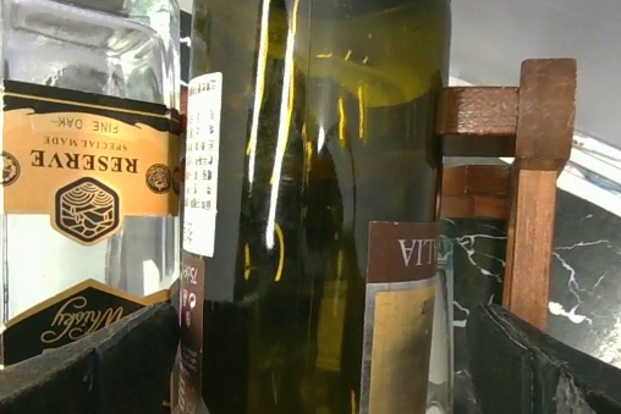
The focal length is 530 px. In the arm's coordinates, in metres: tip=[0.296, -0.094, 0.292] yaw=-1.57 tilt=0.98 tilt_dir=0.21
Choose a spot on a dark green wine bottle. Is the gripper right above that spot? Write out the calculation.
Dark green wine bottle: at (322, 27)
Spot straight below the gripper: (322, 316)
Offset right in the image ~ 0.011 m
Offset up in the image ~ 0.067 m
Image right, in the arm's axes = (cos(yaw), sin(yaw)) = (cos(-1.57), sin(-1.57)) = (0.001, -1.000)
Image up, in the arm's axes = (-sin(yaw), cos(yaw)) = (1.000, 0.001)
Move = offset right * image right + offset up * image up = 0.011 * (0.001, -1.000) + 0.067 * (1.000, 0.001) = (0.067, -0.011) m
Goal = tip + move = (0.296, -0.094) + (0.067, -0.011) = (0.363, -0.105) m
Distance to move = sqrt(0.067**2 + (-0.011)**2) = 0.068 m
Lined up (within 0.02 m)? 0.068 >= 0.02, so no
